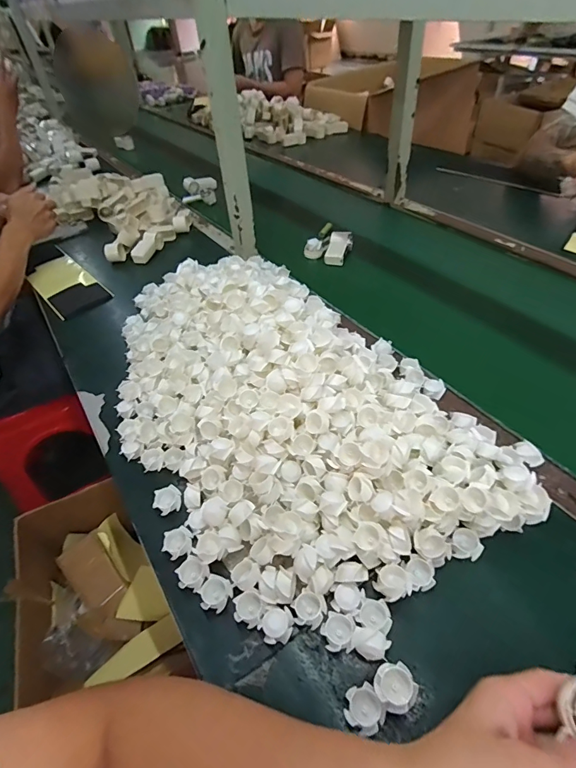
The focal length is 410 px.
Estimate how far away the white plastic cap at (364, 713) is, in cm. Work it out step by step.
Edge pixels: (350, 688), (376, 733)
Actual size ≈ 4.3 cm
Size in the image = √((376 - 350)² + (733 - 688)²) = 52 px
Distance from the camera = focal length × actual size / size in the image = 410 × 4.3 / 52 = 33.9 cm
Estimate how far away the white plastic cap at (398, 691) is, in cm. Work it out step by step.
Edge pixels: (399, 661), (399, 715)
Actual size ≈ 4.5 cm
Size in the image = 715 - 661 = 54 px
Distance from the camera = focal length × actual size / size in the image = 410 × 4.5 / 54 = 34.2 cm
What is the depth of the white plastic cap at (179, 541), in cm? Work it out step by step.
Edge pixels: (177, 527), (177, 559)
Actual size ≈ 3.4 cm
Size in the image = 559 - 527 = 32 px
Distance from the camera = focal length × actual size / size in the image = 410 × 3.4 / 32 = 43.6 cm
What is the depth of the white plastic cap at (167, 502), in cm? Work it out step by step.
Edge pixels: (166, 486), (166, 515)
Actual size ≈ 3.4 cm
Size in the image = 515 - 486 = 29 px
Distance from the camera = focal length × actual size / size in the image = 410 × 3.4 / 29 = 48.1 cm
